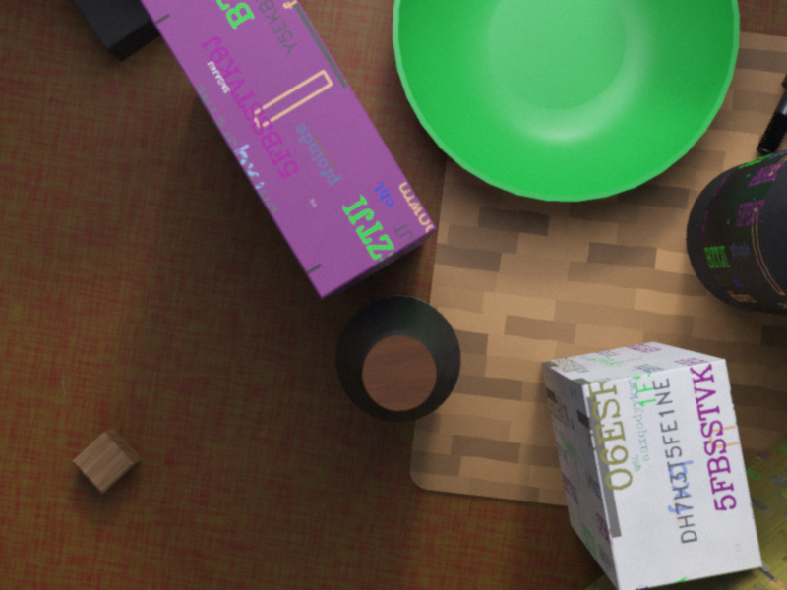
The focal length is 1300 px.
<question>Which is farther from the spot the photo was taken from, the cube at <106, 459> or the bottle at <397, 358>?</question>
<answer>It would be the cube.</answer>
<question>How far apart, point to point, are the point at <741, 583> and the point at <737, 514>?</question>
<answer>Best guess: 0.037 m.</answer>
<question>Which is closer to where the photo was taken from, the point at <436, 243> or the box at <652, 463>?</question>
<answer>Should be the box at <652, 463>.</answer>
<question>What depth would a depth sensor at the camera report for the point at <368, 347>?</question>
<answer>Looks like 0.575 m.</answer>
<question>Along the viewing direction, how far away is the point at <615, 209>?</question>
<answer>Its depth is about 0.757 m.</answer>
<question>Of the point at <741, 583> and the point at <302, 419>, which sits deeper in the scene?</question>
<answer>Looks like the point at <302, 419>.</answer>
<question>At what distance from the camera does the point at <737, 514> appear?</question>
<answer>It's about 0.594 m away.</answer>
